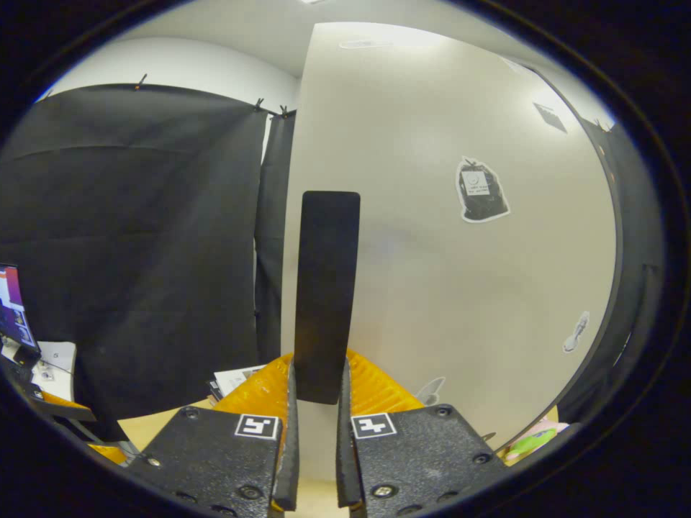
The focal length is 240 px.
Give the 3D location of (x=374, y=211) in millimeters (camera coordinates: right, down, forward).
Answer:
(22, -39, 166)

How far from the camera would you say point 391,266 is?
0.535 feet

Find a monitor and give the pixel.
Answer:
(5, 298)

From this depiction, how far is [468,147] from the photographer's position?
145 mm

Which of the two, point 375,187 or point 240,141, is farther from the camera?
point 240,141

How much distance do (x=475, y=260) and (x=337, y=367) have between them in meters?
0.123

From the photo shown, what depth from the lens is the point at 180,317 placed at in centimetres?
59.4

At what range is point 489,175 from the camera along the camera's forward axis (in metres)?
0.141

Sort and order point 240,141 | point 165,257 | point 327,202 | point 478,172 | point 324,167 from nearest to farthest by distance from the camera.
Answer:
point 327,202, point 478,172, point 324,167, point 165,257, point 240,141

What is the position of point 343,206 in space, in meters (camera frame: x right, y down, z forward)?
(0.000, -0.029, 0.113)

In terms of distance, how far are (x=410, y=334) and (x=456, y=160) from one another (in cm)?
15.2

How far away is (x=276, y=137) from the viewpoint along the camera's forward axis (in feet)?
2.582

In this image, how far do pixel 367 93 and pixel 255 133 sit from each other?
0.808 metres

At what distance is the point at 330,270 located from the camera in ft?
0.378

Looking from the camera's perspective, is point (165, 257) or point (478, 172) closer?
point (478, 172)

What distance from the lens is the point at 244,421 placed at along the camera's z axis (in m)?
0.056

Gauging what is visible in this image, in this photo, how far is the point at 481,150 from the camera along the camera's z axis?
5.56 inches

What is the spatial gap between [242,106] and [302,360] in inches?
39.26
